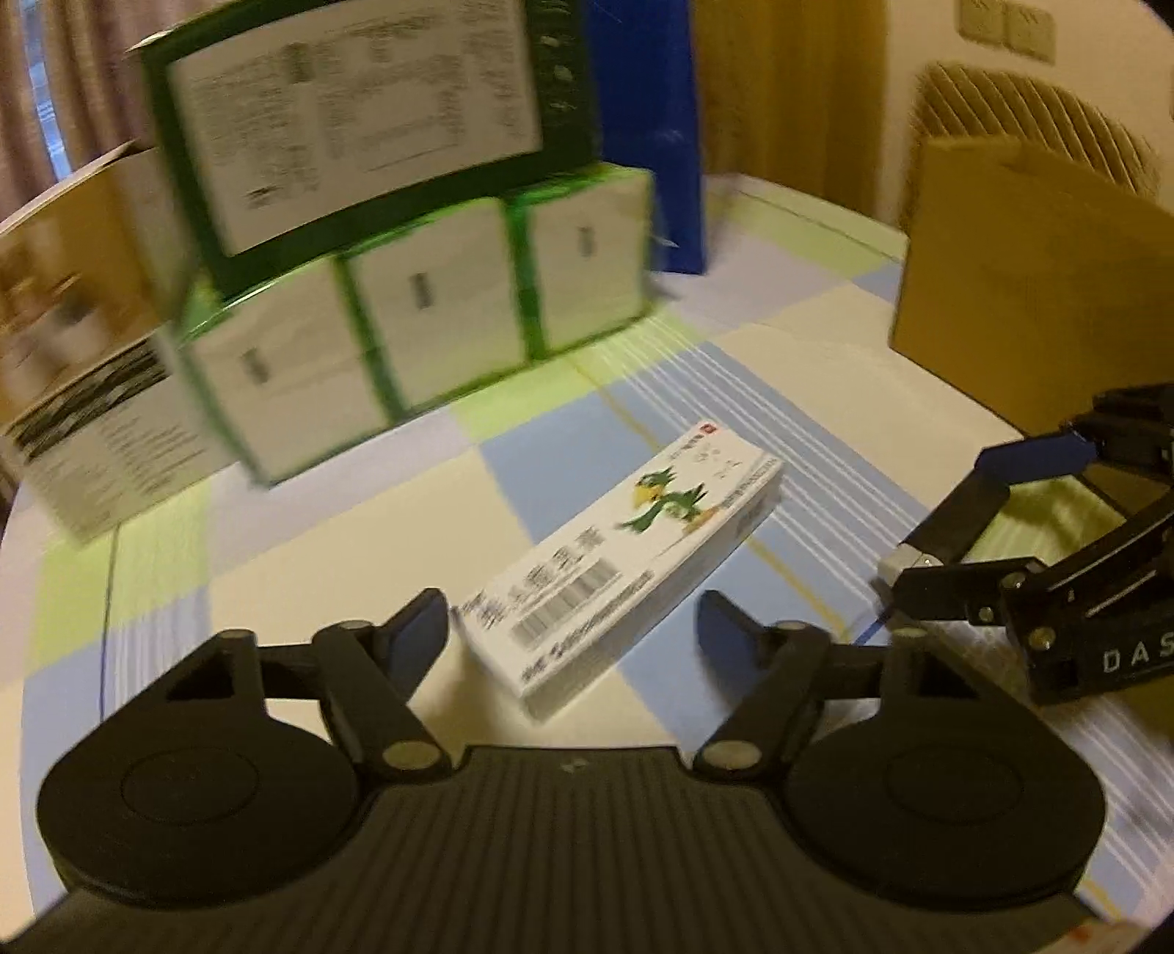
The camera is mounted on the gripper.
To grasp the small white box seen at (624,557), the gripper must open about 4.5 cm.
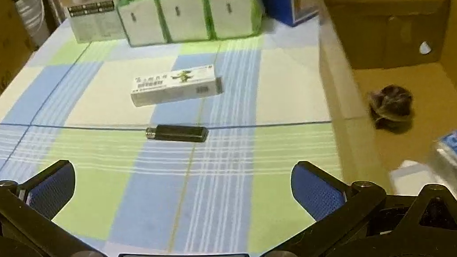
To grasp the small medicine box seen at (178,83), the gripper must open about 4.4 cm.
